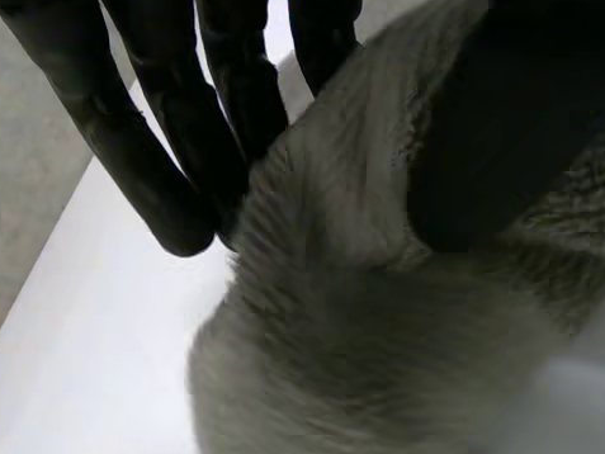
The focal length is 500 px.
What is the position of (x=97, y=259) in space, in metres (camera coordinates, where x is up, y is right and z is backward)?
(-0.027, -0.171, -0.414)

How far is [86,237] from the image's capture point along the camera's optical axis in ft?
1.486

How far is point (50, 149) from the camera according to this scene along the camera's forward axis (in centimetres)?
53.1

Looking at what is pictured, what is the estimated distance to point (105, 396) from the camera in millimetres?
298

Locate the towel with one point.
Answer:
(344, 392)

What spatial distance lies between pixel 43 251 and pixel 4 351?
0.111 metres

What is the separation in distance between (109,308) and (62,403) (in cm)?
7.0

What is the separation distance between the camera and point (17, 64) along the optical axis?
0.509m

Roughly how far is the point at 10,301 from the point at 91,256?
0.156m

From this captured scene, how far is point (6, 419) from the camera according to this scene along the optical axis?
0.380m

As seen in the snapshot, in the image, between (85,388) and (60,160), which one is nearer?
(85,388)

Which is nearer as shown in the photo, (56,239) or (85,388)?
(85,388)

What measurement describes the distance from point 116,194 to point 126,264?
109 mm

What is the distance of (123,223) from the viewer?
0.412 meters

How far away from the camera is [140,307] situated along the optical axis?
1.061ft

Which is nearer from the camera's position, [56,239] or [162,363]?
[162,363]

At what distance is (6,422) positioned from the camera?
0.378 m

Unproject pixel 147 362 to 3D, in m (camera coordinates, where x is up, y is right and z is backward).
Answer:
(-0.079, -0.090, -0.286)
